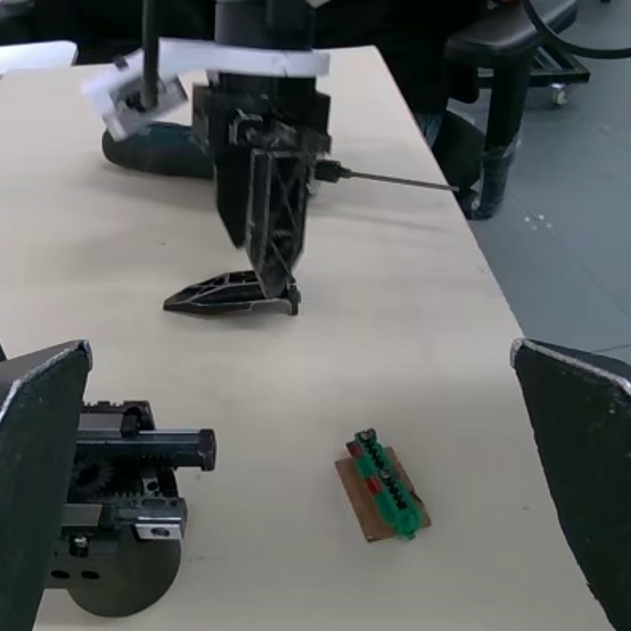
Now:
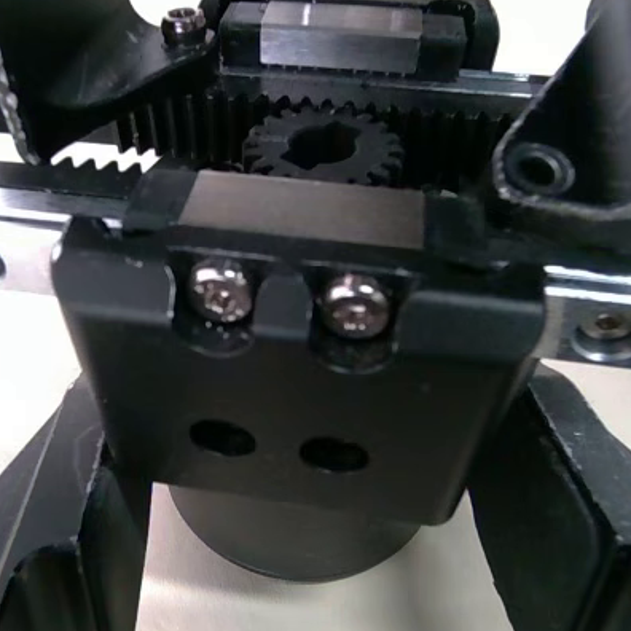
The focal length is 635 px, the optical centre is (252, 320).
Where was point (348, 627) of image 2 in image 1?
out of view
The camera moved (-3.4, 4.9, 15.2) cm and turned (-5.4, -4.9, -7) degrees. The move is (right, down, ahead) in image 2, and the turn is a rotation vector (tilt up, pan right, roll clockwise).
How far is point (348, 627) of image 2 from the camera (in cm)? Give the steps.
Match in image 1: out of view, so can't triangulate
Depth by eye ≈ 9.1 cm
